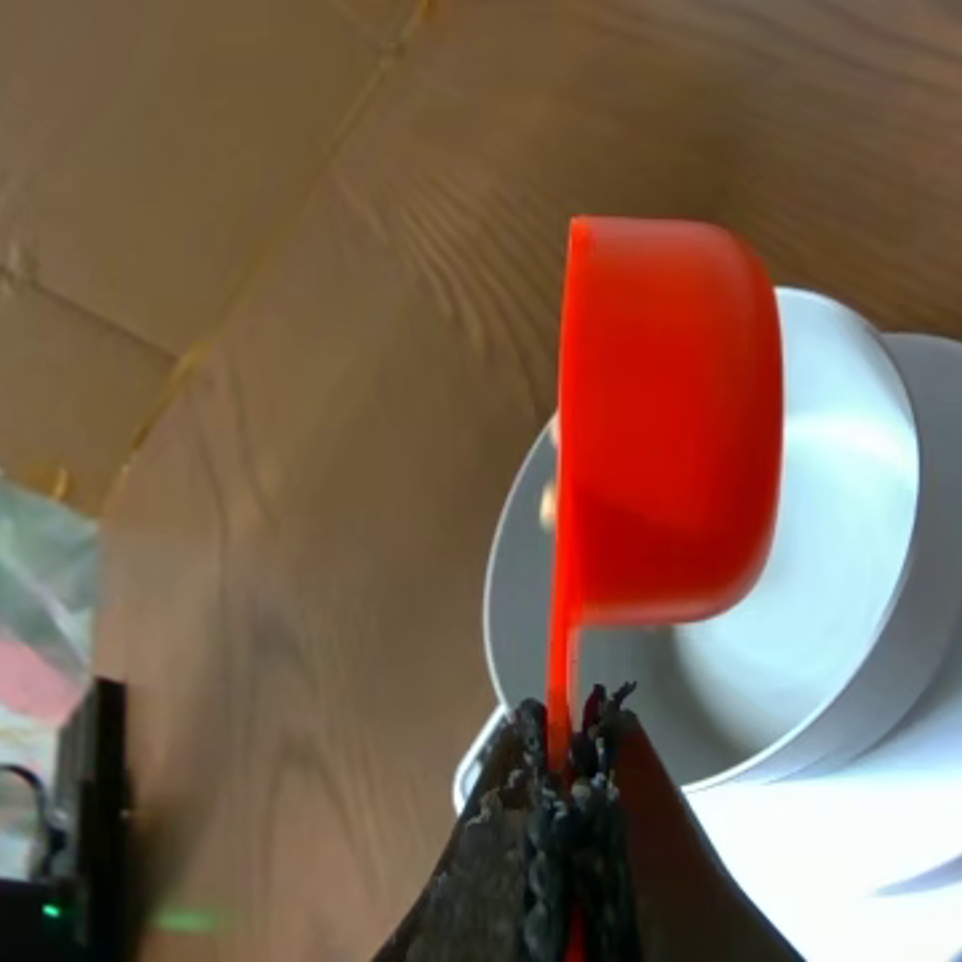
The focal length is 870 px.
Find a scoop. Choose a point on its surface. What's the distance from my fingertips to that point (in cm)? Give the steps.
Where the fingertips would meet: at (545, 795), depth ≈ 9.5 cm
Scoop: at (672, 332), depth ≈ 10.8 cm
Ahead = object depth - fingertip depth = 10.8 - 9.5 = 1.3 cm
Right of the fingertips ≈ 1.6 cm
Down from the fingertips ≈ -5.3 cm
Distance = sqrt(ahead^2 + right^2 + down^2) = sqrt(1.3^2 + 1.6^2 + (-5.3)^2) = 5.7 cm
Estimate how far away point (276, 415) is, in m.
0.665
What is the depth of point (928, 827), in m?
0.174
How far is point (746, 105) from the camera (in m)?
0.388
